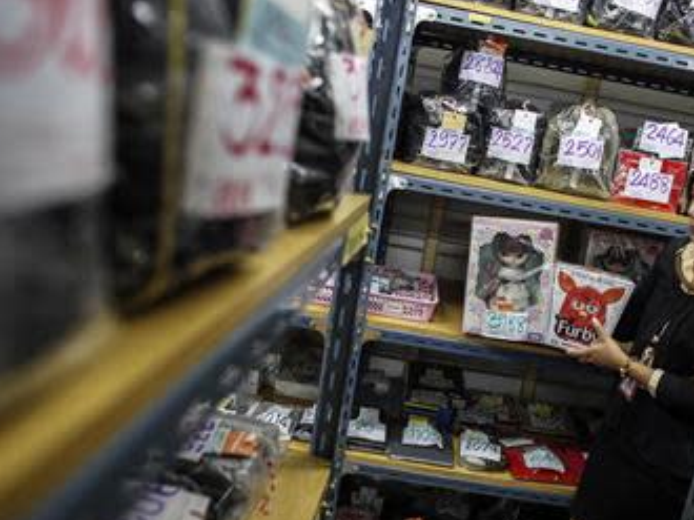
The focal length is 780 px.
viewer distance to the clear plastic bag near x=331, y=108	1.06 meters
the doll box near x=509, y=278 vs the white price tag near x=240, y=133 nearer	the white price tag
the white price tag near x=240, y=133 width estimate	0.10 meters
Euclidean distance the doll box near x=509, y=278 to the plastic-wrapped handbag near x=581, y=150	0.40 meters
the doll box near x=509, y=278 breadth	0.23 meters
